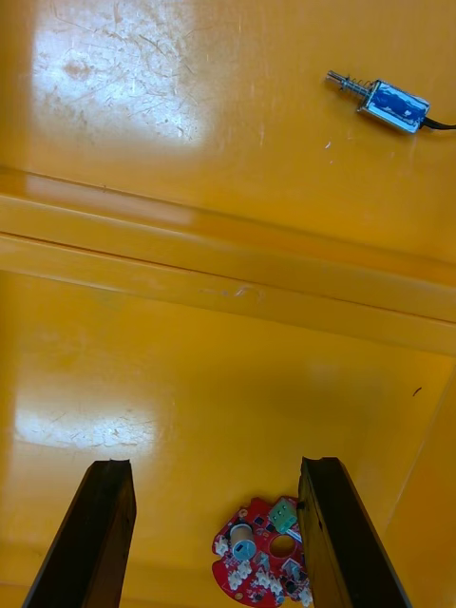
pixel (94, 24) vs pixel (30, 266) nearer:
pixel (30, 266)
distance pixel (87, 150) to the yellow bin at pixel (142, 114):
3cm
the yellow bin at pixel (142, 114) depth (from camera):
19cm
